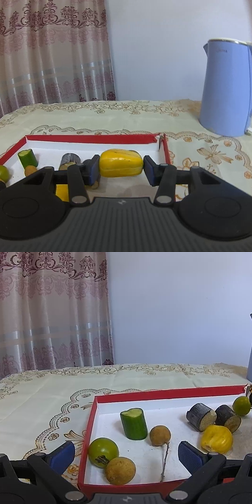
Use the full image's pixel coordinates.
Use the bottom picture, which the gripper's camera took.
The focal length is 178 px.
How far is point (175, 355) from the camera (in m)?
1.17
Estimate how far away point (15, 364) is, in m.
0.73
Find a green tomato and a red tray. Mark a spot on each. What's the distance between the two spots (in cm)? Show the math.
Green tomato: at (103, 452), depth ≈ 18.1 cm
Red tray: at (166, 393), depth ≈ 30.9 cm
Difference in the image plane ≈ 11.6 cm
Depth difference = 30.9 − 18.1 = 12.8 cm
Straight-line distance = √(difference in the image plane² + depth difference²) = √(11.6² + 12.8²) = 17.3 cm
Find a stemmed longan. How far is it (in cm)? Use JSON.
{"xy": [159, 436], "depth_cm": 21.4}
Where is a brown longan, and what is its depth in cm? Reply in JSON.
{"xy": [120, 470], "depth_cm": 16.2}
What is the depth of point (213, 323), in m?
0.96
